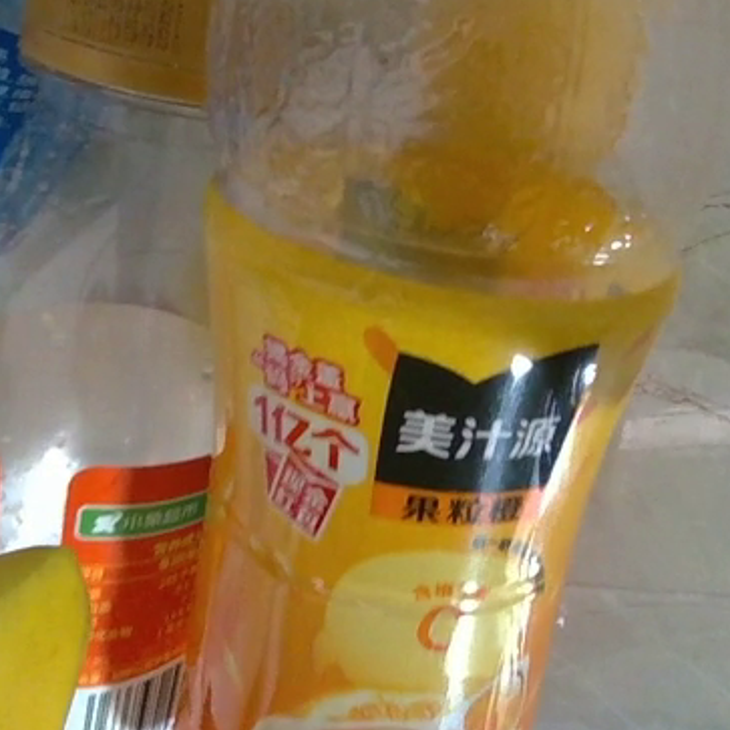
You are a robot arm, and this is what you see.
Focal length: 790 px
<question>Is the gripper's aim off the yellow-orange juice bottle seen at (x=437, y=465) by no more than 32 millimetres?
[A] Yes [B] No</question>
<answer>A</answer>
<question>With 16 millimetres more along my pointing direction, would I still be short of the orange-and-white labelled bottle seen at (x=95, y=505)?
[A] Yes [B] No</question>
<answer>A</answer>
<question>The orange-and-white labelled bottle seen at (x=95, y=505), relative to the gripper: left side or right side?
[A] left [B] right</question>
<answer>A</answer>
